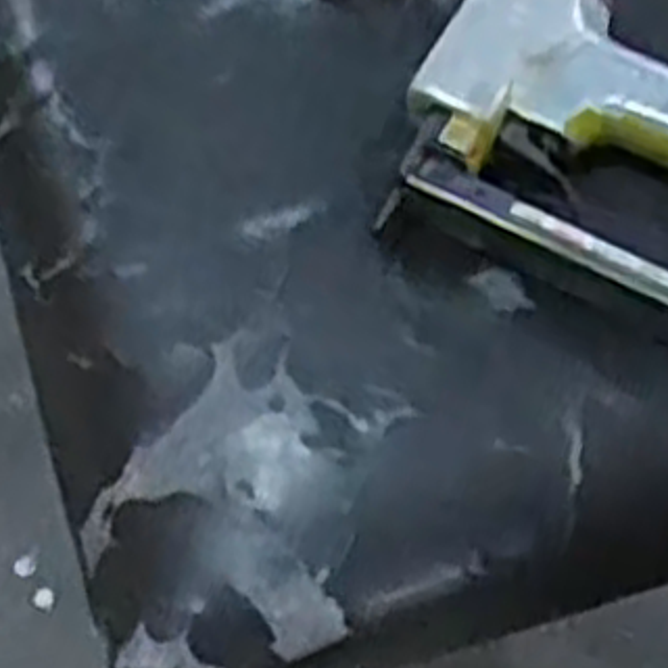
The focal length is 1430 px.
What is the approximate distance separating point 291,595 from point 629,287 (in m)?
0.168

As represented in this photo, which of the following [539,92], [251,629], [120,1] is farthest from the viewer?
[120,1]

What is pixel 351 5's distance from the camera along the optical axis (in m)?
0.621

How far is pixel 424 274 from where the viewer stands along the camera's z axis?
55.3 cm

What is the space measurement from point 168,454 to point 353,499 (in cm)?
7.2

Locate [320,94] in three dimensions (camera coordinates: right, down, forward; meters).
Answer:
(-0.005, -0.098, 0.597)

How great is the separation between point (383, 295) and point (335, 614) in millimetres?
124

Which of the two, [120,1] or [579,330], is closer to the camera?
[579,330]

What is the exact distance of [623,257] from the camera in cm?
52.8

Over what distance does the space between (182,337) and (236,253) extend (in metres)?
0.041

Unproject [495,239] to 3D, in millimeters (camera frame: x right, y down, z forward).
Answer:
(62, -36, 550)

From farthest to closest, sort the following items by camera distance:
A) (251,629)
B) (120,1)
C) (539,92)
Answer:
(120,1) → (539,92) → (251,629)

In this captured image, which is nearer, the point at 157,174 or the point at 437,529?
the point at 437,529

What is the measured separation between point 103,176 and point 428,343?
158 millimetres

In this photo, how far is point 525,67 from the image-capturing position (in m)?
0.557

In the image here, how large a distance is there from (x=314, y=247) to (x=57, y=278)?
10.5 cm

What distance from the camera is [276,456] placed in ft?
1.707

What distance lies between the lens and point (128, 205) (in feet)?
1.948

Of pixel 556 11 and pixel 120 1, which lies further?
pixel 120 1

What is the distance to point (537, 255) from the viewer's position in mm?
541

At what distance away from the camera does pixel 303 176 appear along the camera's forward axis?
1.901 ft

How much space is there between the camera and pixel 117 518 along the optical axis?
53.7cm

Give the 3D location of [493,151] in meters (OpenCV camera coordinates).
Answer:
(0.063, -0.072, 0.565)
